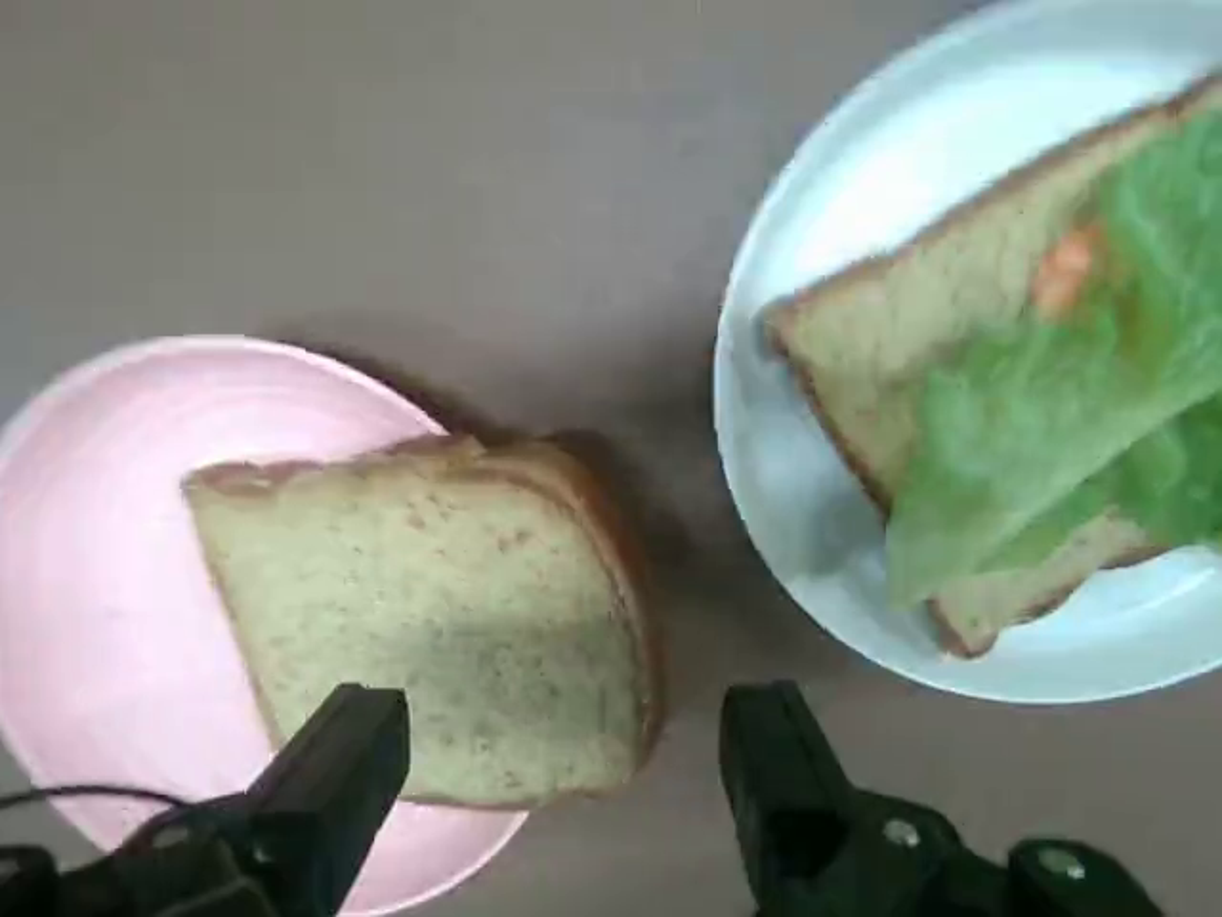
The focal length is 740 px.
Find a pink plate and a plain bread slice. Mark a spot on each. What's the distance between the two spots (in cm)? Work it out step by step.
Pink plate: at (94, 553), depth ≈ 25.0 cm
Plain bread slice: at (432, 621), depth ≈ 20.1 cm
Offset in the image plane ≈ 12.9 cm
Depth offset = 25.0 - 20.1 = 4.9 cm
Distance = √(offset in the image plane² + depth offset²) = √(12.9² + 4.9²) = 13.8 cm
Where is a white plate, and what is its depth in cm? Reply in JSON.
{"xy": [802, 476], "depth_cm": 21.4}
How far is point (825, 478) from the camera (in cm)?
21.4
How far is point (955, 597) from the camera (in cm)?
20.6
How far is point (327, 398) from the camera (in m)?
0.217
